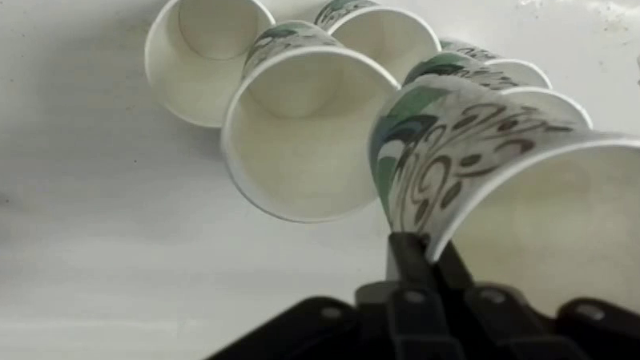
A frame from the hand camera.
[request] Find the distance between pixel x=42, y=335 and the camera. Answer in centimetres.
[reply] 57.2 cm.
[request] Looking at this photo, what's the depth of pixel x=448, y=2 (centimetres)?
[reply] 48.3 cm.
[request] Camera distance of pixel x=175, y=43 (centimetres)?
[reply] 42.4 cm.
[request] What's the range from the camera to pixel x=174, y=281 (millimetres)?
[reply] 567 mm.
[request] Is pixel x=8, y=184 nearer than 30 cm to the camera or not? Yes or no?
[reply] No.
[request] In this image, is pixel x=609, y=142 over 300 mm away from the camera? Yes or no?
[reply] No.
